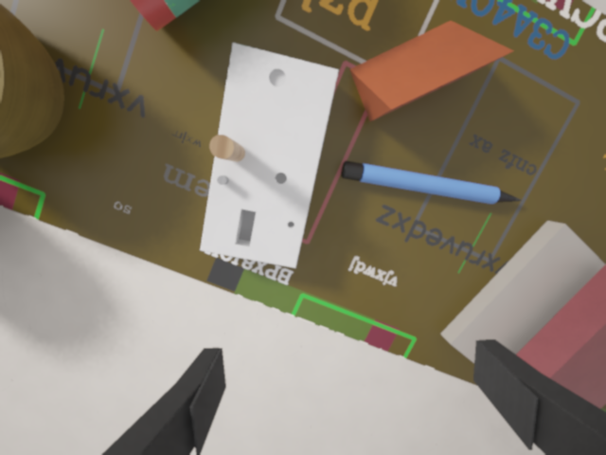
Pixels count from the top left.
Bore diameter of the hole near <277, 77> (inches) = 0.4
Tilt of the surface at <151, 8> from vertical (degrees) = 14
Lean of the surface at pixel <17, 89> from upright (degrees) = 2
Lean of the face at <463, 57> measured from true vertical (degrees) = 42
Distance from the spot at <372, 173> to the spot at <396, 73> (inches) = 2.7
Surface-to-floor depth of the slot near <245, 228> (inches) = 0.7
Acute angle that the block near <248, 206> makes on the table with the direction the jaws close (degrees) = 75
